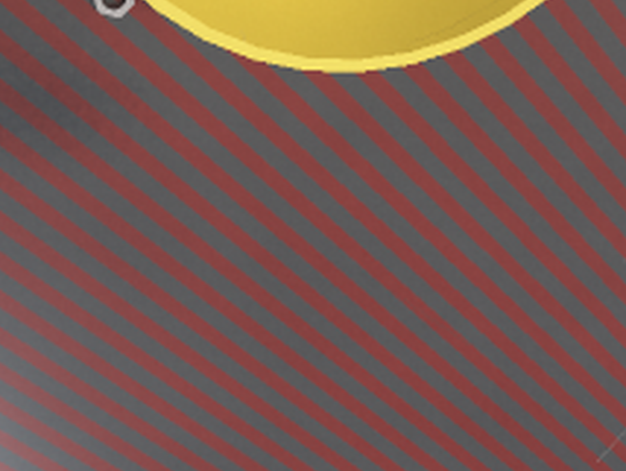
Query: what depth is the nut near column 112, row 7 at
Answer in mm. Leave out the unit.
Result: 288
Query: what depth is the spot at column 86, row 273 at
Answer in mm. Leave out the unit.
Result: 328
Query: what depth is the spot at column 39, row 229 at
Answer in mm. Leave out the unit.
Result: 317
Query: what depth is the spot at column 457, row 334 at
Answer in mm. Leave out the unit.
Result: 374
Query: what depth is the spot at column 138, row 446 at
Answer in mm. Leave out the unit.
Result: 366
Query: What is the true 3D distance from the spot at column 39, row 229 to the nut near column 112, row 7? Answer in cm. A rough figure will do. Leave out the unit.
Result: 7
